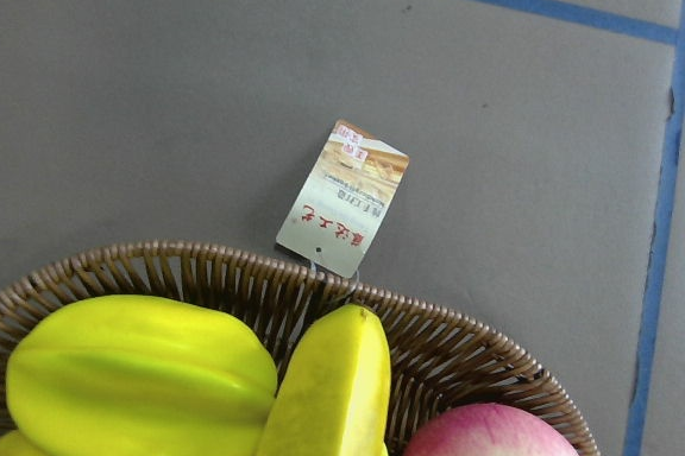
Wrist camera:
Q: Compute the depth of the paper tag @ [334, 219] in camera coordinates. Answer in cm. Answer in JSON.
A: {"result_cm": 26.8}
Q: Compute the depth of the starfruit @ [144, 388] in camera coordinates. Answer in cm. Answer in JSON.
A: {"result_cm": 19.7}
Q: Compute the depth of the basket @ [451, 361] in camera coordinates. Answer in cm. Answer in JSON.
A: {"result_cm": 25.9}
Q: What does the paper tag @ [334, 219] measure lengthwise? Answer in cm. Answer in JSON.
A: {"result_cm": 7.1}
